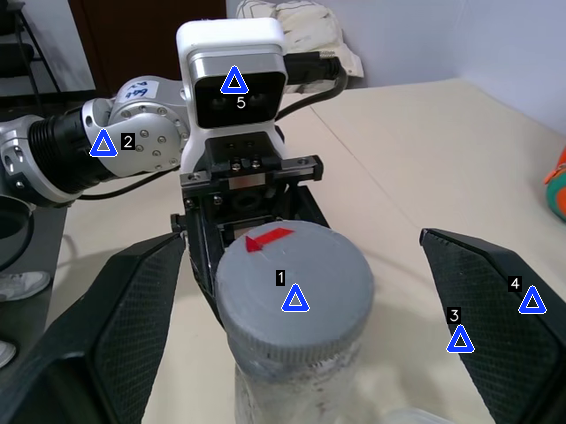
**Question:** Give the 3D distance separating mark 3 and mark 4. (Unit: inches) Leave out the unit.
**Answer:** 1.0

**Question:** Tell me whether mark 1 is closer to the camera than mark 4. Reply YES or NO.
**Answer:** NO

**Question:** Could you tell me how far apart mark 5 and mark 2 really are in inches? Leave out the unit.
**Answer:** 5.5

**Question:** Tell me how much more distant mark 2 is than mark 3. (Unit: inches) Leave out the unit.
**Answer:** 6.2

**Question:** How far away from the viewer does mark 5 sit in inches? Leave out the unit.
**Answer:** 5.8

